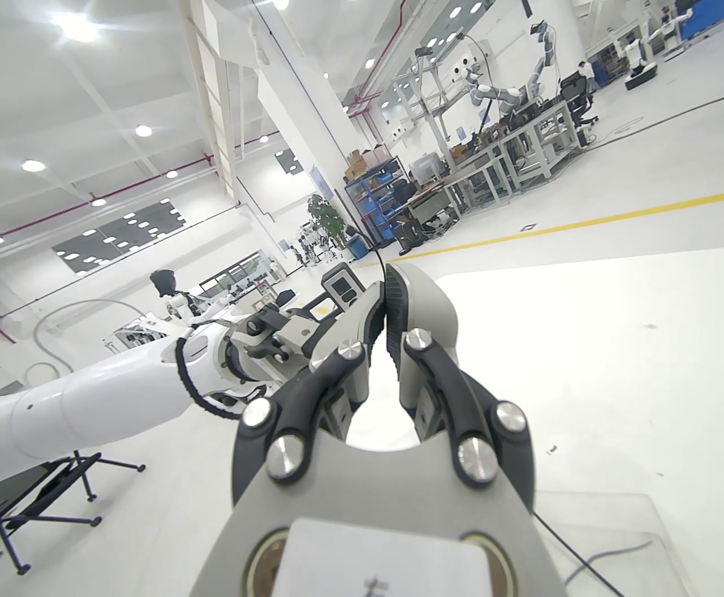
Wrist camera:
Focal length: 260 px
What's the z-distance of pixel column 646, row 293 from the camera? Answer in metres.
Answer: 0.36
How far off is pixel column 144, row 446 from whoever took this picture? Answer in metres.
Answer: 2.92
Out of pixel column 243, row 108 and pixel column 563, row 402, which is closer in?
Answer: pixel column 563, row 402
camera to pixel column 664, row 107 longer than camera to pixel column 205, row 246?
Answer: No.
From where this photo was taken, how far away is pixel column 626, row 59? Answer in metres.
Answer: 4.53
